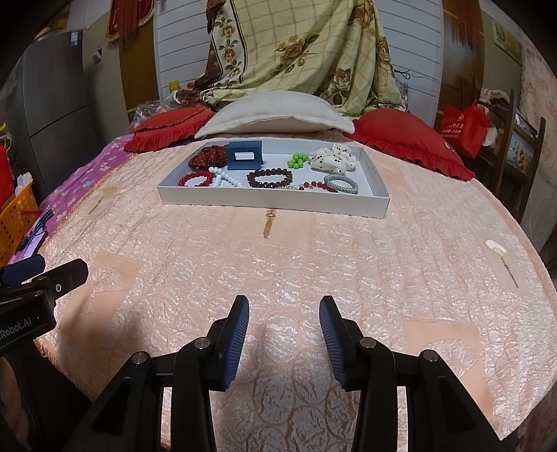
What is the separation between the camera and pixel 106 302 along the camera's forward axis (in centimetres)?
17.0

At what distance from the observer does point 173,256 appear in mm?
222

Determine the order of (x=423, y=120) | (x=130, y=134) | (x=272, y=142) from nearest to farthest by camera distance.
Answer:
(x=272, y=142), (x=130, y=134), (x=423, y=120)

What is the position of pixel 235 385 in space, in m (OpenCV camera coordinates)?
(-0.032, 0.114, 0.122)

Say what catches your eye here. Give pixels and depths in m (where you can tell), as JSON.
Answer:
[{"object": "white scrunchie", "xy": [333, 157], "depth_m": 0.350}, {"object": "white bead string", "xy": [226, 178]}, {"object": "dark bead bracelet", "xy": [270, 177]}, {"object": "grey bracelet", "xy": [341, 183]}, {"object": "blue box", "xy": [244, 155], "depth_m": 0.387}, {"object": "red bead bracelet", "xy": [195, 179]}]

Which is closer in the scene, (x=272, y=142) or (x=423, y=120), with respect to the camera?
(x=272, y=142)

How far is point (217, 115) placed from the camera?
0.56 meters

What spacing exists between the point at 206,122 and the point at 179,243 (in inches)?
19.26

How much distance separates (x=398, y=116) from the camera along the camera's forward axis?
1.703 ft

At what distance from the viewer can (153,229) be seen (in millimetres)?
261

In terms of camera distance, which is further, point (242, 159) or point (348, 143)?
point (348, 143)

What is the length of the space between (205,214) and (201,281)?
113mm

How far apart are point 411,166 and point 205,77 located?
3.529 ft

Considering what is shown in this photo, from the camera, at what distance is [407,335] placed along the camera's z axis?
0.14 m

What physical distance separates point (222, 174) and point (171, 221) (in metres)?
0.12

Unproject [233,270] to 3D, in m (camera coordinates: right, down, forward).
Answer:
(-0.045, 0.044, 0.209)

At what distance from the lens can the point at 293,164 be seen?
1.252 ft

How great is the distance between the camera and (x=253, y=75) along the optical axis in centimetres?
90.3
